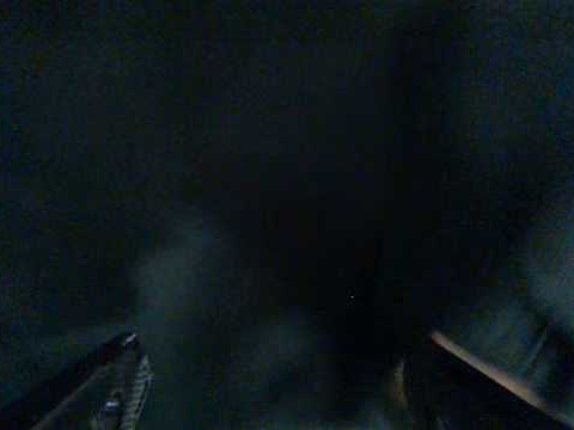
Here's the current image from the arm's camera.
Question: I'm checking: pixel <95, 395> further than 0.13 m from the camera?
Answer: No

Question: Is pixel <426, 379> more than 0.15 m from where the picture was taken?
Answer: No

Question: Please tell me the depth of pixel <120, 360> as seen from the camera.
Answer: Along the camera's viewing axis, pixel <120, 360> is 0.083 m out.

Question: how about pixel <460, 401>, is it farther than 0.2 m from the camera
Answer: No

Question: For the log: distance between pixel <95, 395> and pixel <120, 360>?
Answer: As the crow flies, pixel <95, 395> to pixel <120, 360> is 0.011 m.

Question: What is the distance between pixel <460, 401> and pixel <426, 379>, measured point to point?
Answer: From pixel <460, 401> to pixel <426, 379> it is 0.015 m.

